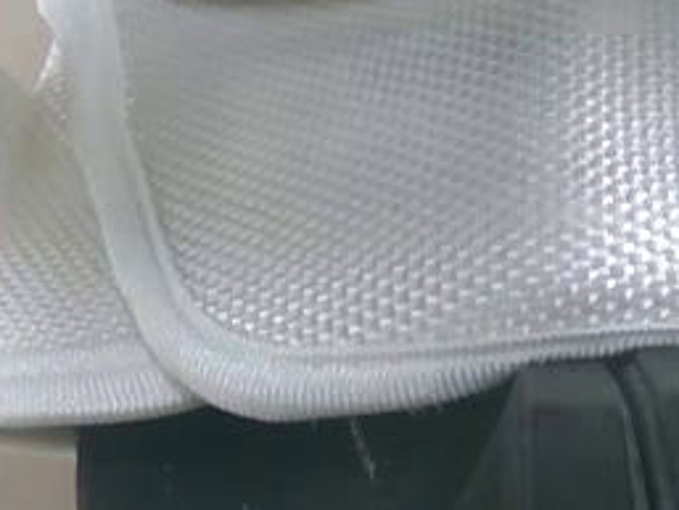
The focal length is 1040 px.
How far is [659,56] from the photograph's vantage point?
0.320 ft

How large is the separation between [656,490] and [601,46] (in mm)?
53

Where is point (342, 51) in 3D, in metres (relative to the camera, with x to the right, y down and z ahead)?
(0.001, -0.022, 0.117)

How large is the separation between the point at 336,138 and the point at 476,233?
2.3cm

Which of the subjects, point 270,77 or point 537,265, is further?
point 270,77

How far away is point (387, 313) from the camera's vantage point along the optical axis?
9.4 centimetres

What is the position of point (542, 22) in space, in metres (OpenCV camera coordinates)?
(0.021, -0.023, 0.105)

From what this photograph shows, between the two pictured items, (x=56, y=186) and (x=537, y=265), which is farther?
(x=56, y=186)

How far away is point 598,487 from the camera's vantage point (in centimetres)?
6.3

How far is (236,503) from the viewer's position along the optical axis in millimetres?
104

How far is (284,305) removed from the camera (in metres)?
0.10

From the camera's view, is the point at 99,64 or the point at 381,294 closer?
the point at 381,294

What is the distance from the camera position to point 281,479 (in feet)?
0.34

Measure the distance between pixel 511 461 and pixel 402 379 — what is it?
2.4cm

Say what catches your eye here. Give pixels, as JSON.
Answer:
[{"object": "white mesh strap", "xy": [463, 144]}]

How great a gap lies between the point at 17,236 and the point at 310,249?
0.04 meters

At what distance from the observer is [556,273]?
86 mm

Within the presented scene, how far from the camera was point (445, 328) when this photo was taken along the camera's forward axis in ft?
0.29
